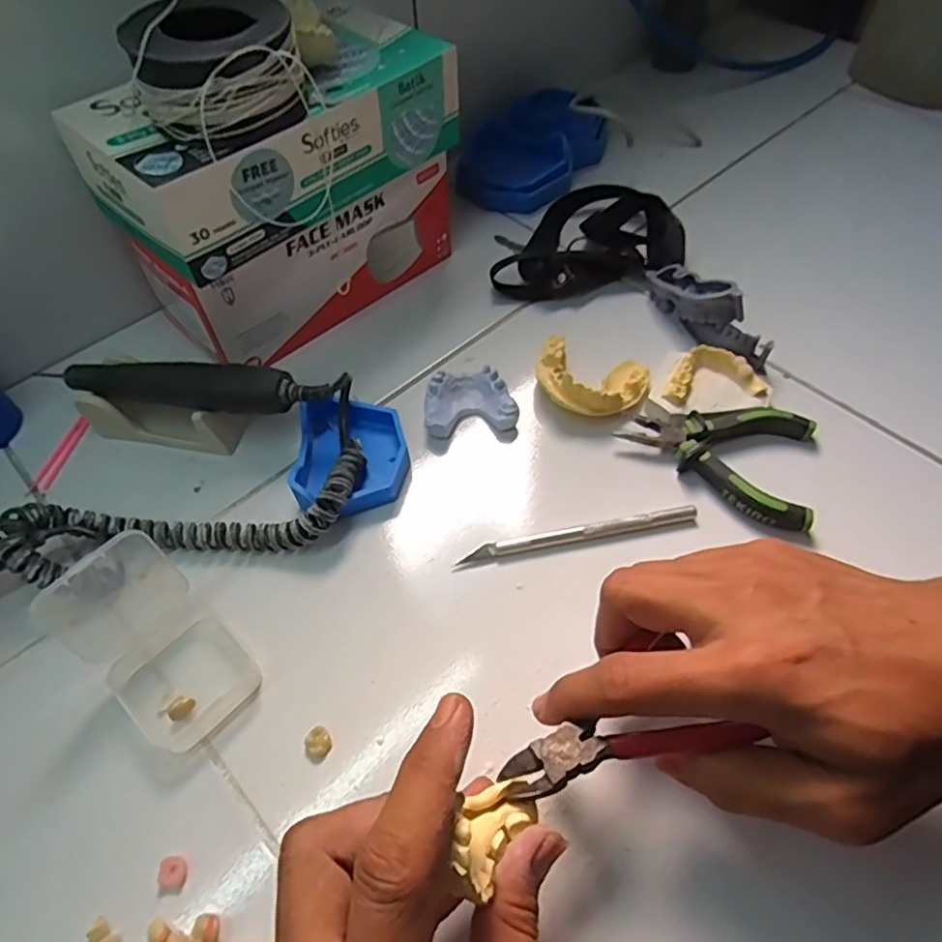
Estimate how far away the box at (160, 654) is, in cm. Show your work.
Opposite edges: (76, 562), (228, 719)
Real size across the line of sight ≈ 11.2 cm
Size in the image = √((228 - 76)² + (719 - 562)²) = 219 px
Focal length ≈ 630 px
Distance from the camera = focal length · real size / size in the image = 630 · 11.2 / 219 = 32.2 cm
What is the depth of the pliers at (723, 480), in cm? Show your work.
Opposite edges: (616, 435), (807, 535)
Real size across the line of sight ≈ 13.2 cm
Size in the image = √((807 - 616)² + (535 - 435)²) = 216 px
Distance from the camera = focal length · real size / size in the image = 630 · 13.2 / 216 = 38.5 cm
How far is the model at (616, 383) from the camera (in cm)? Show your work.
Opposite edges: (537, 360), (645, 397)
Real size across the line of sight ≈ 7.4 cm
Size in the image = √((645 - 537)² + (397 - 360)²) = 114 px
Distance from the camera = focal length · real size / size in the image = 630 · 7.4 / 114 = 40.9 cm
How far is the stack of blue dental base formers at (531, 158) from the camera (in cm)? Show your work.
Opposite edges: (464, 197), (595, 100)
Real size across the line of sight ≈ 14.2 cm
Size in the image = √((595 - 464)² + (197 - 100)²) = 163 px
Distance from the camera = focal length · real size / size in the image = 630 · 14.2 / 163 = 54.9 cm
